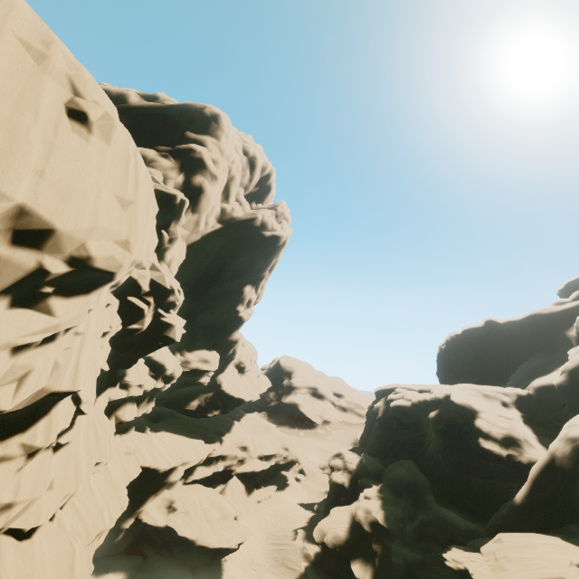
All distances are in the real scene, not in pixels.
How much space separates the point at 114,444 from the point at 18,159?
24804mm

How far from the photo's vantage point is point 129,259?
938 cm

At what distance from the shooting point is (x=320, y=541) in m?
27.5

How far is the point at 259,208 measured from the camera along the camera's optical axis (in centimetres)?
4000

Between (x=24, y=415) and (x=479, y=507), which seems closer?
(x=24, y=415)

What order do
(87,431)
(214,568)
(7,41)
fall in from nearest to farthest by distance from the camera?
1. (7,41)
2. (87,431)
3. (214,568)

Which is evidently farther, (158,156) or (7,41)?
(158,156)

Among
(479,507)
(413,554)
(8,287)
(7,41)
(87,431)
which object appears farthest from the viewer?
(479,507)

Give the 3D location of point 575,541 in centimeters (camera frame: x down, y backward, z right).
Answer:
(1558, -1791, 1771)

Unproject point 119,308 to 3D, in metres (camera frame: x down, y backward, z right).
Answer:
(1.07, -15.92, -9.33)

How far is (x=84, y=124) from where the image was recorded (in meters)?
9.35

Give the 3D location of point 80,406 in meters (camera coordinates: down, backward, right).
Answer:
(4.46, -11.02, -7.94)

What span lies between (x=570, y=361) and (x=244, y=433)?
41.8 metres

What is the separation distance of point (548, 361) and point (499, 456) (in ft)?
65.3

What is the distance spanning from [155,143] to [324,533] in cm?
3890

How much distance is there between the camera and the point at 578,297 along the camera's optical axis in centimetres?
4300

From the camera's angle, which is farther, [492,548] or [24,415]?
[492,548]

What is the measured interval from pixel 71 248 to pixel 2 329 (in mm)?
2329

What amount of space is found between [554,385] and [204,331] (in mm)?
40729

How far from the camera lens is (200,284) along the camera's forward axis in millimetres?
34125

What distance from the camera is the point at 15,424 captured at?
7.96 m

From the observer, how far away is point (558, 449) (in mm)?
22516

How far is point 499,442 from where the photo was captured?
25.9 meters
